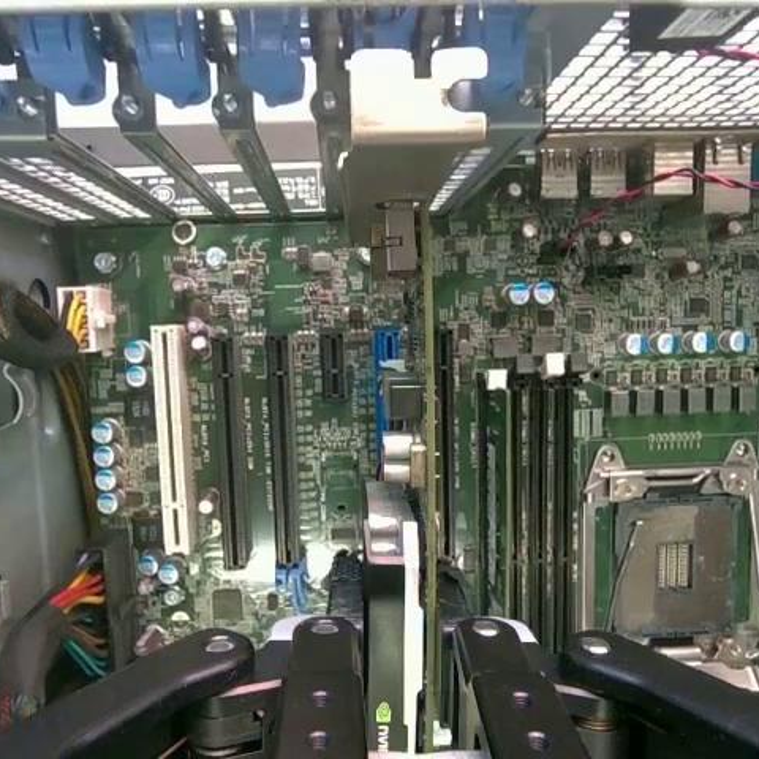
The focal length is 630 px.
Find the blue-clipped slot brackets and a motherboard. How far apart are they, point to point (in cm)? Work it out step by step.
Blue-clipped slot brackets: pixel (176, 65), depth ~ 11.4 cm
Motherboard: pixel (649, 317), depth ~ 24.4 cm
Difference in the image plane ~ 15.1 cm
Depth difference = 24.4 - 11.4 = 13.0 cm
Total distance = sqrt(difference in the image plane**2 + depth difference**2) = sqrt(15.1**2 + 13.0**2) = 19.9 cm
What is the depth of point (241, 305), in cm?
23.8
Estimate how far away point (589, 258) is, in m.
0.240
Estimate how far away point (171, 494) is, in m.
0.231
